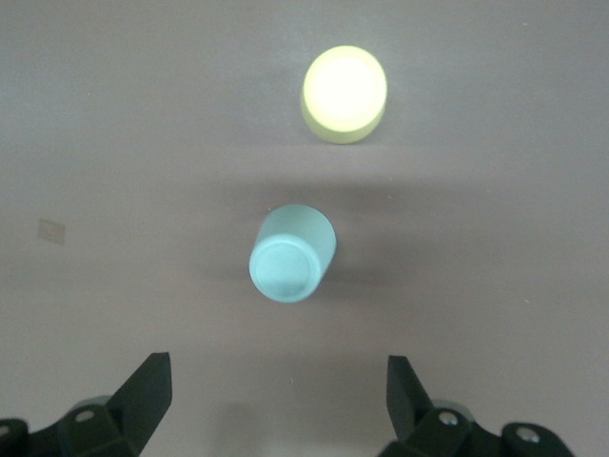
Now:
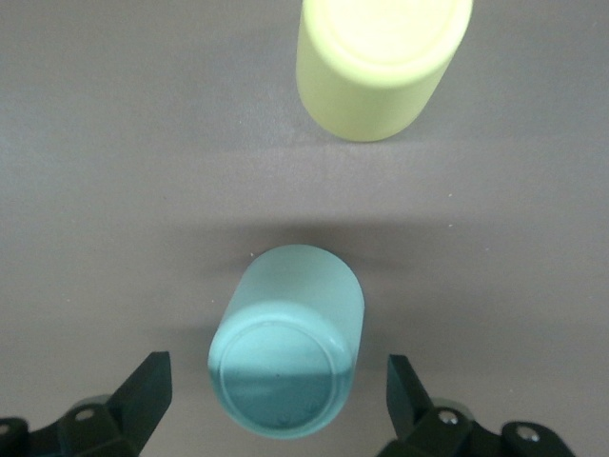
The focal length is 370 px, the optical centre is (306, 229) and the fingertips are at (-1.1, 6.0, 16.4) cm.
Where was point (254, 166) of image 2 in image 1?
[271, 154]
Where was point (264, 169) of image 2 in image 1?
[277, 157]
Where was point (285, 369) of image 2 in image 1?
[288, 269]
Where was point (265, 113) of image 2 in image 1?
[279, 123]
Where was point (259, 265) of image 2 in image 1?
[274, 215]
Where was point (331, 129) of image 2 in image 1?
[320, 134]
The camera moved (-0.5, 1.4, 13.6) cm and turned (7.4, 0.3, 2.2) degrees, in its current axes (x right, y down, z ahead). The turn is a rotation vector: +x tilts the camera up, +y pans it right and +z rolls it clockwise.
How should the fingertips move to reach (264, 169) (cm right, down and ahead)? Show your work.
Same point in image 1: (277, 157)
Lens distortion: small
Without the rotation = (277, 157) rotated by (-7.4, -0.3, -2.2) degrees = (274, 207)
Disparity in y = 207 - 169 = 38 px
Pixels from centre = 207 - 229 = -22 px
Depth = (focal length * move down - pixels from centre * move ahead) / disparity = (370 * 1.4 - (-22) * 13.6) / 38 = (518 - (-299.2)) / 38 = 817.2 / 38 = 21.5 cm
Right of the camera = (x - centre x) * depth / focal length = (264 - 306) * 21.5 / 370 = -2.4 cm
Down from the camera = (y - centre y) * depth / focal length = (169 - 229) * 21.5 / 370 = -3.5 cm
Offset = (right, down, depth) - fingertips = (-2.4, -3.5, 21.5) - (-1.1, 6.0, 16.4) = (-1.3, -9.5, 5.1) cm
Is that point where the fingertips would close? no
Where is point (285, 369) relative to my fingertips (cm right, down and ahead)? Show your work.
Same point in image 1: (288, 269)
Lens distortion: small
Without the rotation = (288, 269) rotated by (-7.4, -0.3, -2.2) degrees = (288, 319)
Disparity in y = 319 - 369 = -50 px
Pixels from centre = 319 - 229 = 90 px
Depth = (focal length * move down - pixels from centre * move ahead) / disparity = (370 * 1.4 - 90 * 13.6) / (-50) = (518 - 1224) / (-50) = -706 / (-50) = 14.1 cm
Right of the camera = (x - centre x) * depth / focal length = (285 - 306) * 14.1 / 370 = -0.8 cm
Down from the camera = (y - centre y) * depth / focal length = (369 - 229) * 14.1 / 370 = 5.3 cm
Offset = (right, down, depth) - fingertips = (-0.8, 5.3, 14.1) - (-1.1, 6.0, 16.4) = (0.3, -0.7, -2.3) cm
Is that point where the fingertips would close? yes
